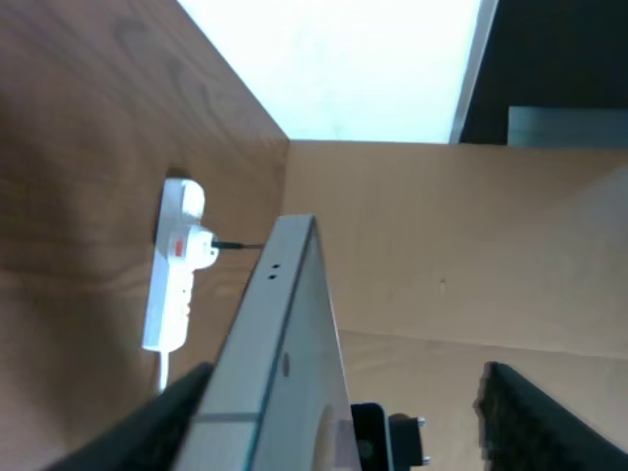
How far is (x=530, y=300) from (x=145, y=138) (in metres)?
0.704

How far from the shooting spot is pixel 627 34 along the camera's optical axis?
0.596 metres

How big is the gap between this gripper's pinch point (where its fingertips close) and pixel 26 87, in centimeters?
37.8

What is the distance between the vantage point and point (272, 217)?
925mm

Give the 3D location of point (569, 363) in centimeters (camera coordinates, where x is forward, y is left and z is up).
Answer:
(74.0, -47.5, -23.7)

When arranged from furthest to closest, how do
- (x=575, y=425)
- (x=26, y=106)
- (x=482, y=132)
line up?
(x=482, y=132), (x=26, y=106), (x=575, y=425)

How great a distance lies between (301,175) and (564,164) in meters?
0.551

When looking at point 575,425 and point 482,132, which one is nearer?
point 575,425

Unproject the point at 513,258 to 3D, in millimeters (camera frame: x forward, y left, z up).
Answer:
(796, -391, -45)

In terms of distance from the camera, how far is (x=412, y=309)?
33.19 inches

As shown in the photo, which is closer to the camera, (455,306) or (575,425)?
(575,425)

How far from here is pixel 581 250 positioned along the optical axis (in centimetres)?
76.0

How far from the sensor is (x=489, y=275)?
2.644ft

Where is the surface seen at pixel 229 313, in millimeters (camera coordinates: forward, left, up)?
(751, 143, -134)

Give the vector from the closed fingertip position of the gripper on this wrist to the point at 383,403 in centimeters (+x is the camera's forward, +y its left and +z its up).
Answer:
(73.2, -13.1, -29.8)

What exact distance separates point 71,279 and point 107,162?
0.389 ft

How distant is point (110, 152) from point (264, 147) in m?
0.432

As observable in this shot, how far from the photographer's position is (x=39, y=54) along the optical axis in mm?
363

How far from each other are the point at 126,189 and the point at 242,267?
339 mm

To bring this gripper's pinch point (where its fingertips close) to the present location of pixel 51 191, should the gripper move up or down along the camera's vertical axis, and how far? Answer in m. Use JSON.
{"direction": "up", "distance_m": 0.071}

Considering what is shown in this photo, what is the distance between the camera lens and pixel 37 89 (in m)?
0.362

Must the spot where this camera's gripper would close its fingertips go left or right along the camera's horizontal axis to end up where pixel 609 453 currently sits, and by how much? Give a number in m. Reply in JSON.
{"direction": "right", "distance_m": 0.033}

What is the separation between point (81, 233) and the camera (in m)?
0.419

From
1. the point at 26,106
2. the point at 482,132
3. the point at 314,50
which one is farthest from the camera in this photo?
the point at 482,132

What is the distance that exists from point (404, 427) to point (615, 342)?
2.373 feet

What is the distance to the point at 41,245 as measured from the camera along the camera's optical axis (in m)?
0.376

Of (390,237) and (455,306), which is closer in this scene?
(455,306)
